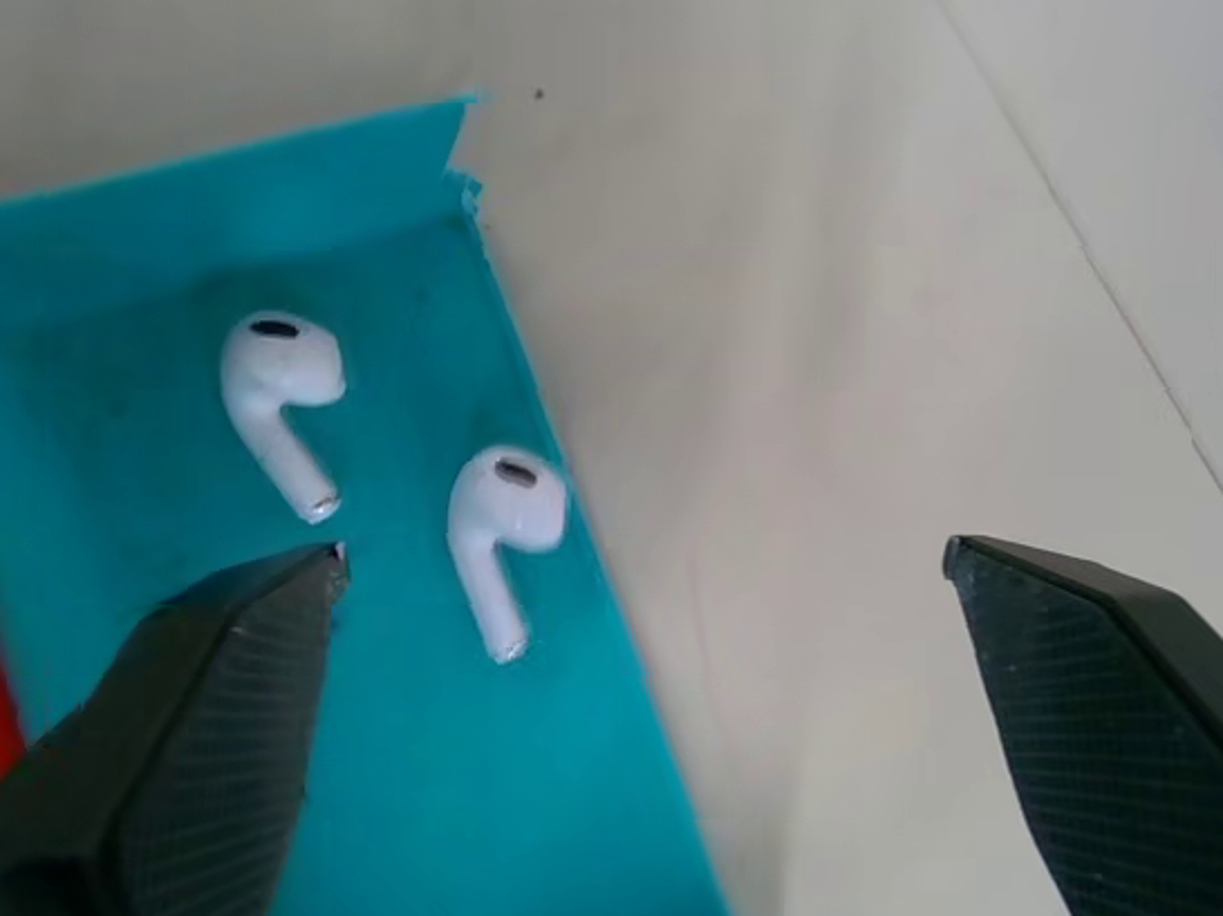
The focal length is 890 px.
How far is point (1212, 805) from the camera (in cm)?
6.2
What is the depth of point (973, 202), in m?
0.240
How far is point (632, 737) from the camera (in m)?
0.199
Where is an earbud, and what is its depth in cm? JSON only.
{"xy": [283, 361], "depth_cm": 18.3}
